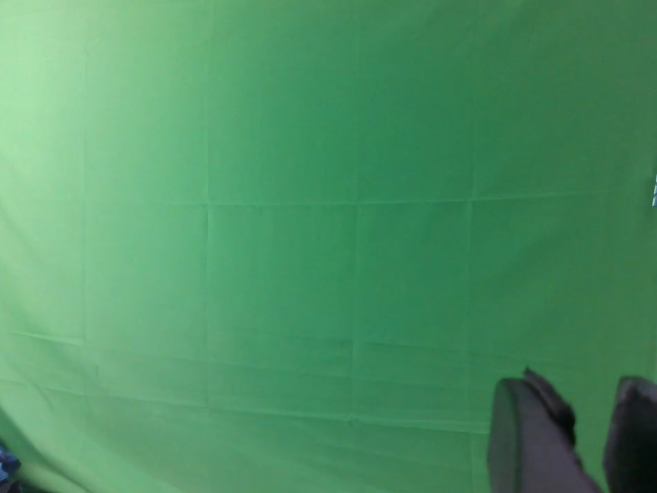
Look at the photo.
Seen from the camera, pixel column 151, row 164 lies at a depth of 81 centimetres.
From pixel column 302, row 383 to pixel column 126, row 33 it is 50 centimetres.
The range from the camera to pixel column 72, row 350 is 86 centimetres.
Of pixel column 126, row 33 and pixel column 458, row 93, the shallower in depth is pixel column 458, row 93.
